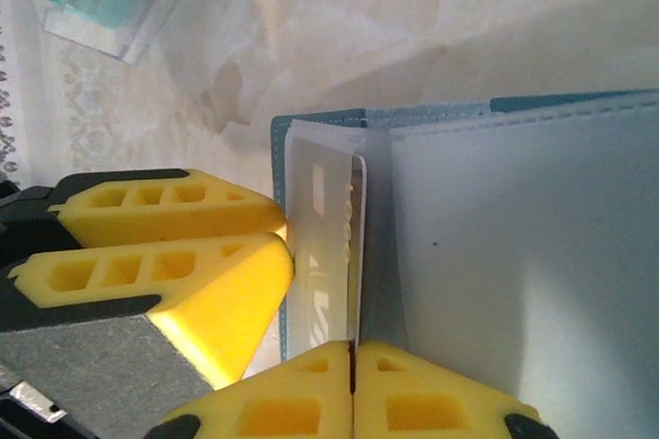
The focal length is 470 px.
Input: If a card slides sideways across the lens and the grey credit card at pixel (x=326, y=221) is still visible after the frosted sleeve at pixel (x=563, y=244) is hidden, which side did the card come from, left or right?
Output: right
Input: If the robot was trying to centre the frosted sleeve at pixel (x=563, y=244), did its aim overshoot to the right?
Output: no
